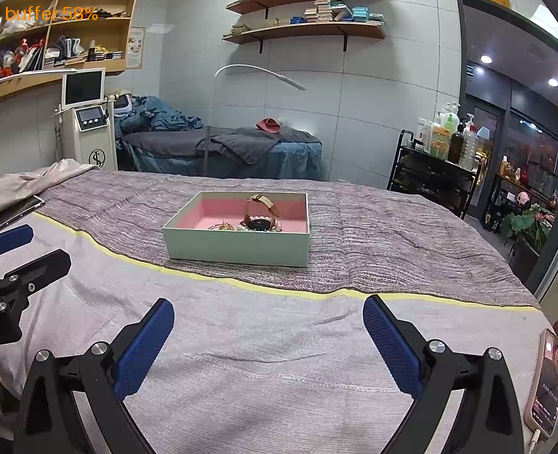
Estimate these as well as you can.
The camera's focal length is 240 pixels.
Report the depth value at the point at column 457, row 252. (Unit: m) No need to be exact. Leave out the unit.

0.36

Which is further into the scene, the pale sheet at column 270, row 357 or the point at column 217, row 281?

point at column 217, row 281

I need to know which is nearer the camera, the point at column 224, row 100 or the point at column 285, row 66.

point at column 285, row 66

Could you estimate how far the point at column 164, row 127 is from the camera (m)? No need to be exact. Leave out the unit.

1.66

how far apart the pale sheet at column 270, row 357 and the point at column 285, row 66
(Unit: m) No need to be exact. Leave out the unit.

1.74

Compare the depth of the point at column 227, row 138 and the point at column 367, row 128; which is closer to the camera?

point at column 227, row 138

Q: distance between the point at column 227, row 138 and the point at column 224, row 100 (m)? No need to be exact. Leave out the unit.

1.06

